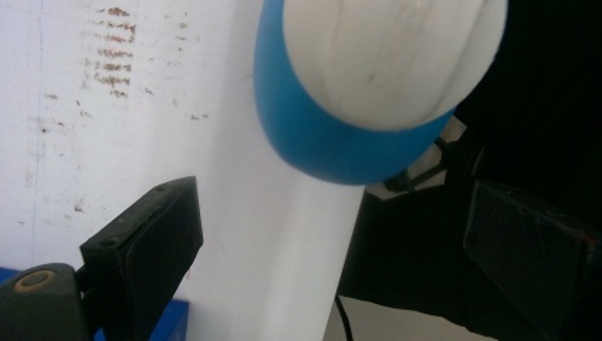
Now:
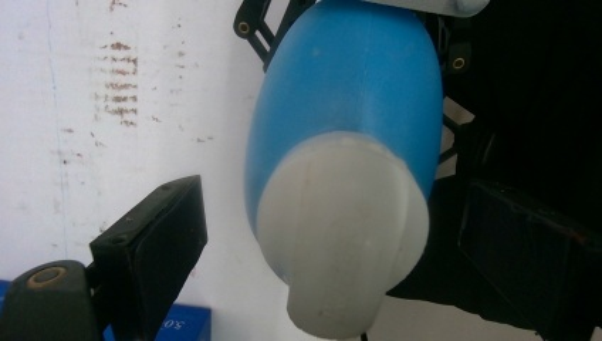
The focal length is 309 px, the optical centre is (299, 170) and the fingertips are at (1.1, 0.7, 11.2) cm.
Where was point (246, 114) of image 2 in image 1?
[245, 93]
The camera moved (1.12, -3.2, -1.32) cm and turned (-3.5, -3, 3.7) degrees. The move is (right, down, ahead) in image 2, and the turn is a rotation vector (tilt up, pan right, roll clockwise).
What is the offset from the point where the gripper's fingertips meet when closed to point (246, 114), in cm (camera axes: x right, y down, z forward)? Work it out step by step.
Same point in image 1: (245, 93)
Lens distortion: small
Without the rotation = (245, 93) rotated by (3.5, 3, -3.7) degrees = (255, 77)
Disparity in y = 77 - 114 = -37 px
Pixels from centre = 77 - 170 = -93 px
Depth = (focal length * move down - pixels from centre * move ahead) / disparity = (309 * (-3.2) - (-93) * (-1.32)) / (-37) = (-988.8 - 122.76) / (-37) = -1111.56 / (-37) = 30.0 cm
Right of the camera = (x - centre x) * depth / focal length = (246 - 299) * 30.0 / 309 = -5.1 cm
Down from the camera = (y - centre y) * depth / focal length = (114 - 170) * 30.0 / 309 = -5.4 cm
Offset = (right, down, depth) - fingertips = (-5.1, -5.4, 30.0) - (1.1, 0.7, 11.2) = (-6.2, -6.1, 18.8) cm
Between the fingers? no
